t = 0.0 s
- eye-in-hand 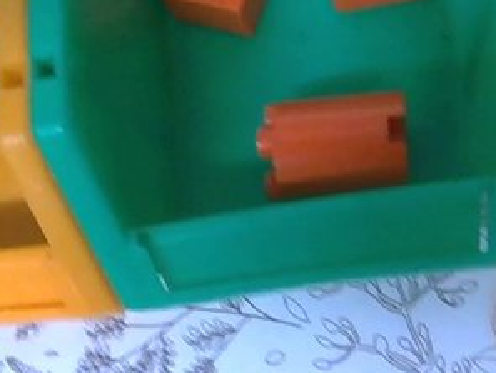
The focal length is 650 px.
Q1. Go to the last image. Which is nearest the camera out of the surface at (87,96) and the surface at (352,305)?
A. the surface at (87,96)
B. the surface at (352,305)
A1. A.

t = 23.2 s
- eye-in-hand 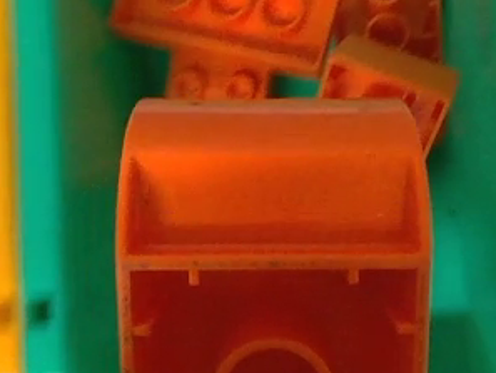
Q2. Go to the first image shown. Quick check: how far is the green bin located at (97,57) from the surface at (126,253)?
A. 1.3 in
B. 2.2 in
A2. B.

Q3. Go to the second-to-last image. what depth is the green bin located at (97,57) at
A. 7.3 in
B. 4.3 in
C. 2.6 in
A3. A.

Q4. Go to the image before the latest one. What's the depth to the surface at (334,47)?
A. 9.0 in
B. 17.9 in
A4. A.

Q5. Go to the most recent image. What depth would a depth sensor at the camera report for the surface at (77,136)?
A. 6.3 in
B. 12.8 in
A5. A.

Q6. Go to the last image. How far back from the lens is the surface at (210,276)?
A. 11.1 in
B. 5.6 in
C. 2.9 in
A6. C.

